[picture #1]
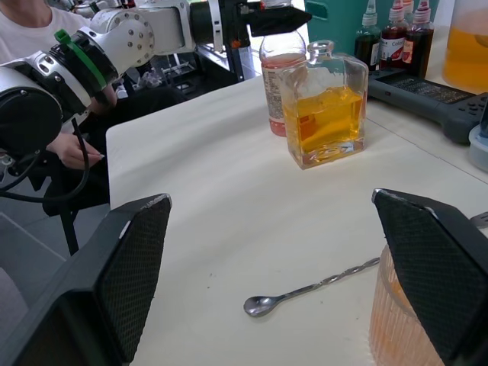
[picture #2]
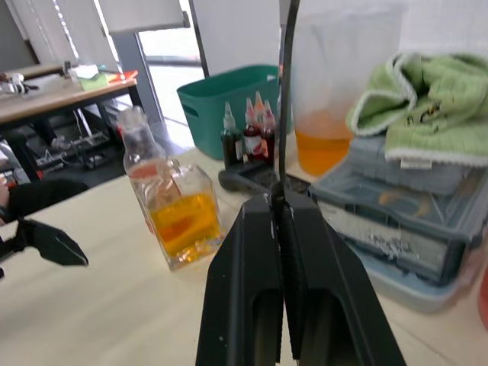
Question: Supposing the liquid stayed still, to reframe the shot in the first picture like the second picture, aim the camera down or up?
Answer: up

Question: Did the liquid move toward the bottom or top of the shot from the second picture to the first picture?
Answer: top

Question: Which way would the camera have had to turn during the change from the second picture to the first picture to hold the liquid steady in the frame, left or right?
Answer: right

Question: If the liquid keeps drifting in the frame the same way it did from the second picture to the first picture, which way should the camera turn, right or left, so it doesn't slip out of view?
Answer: right

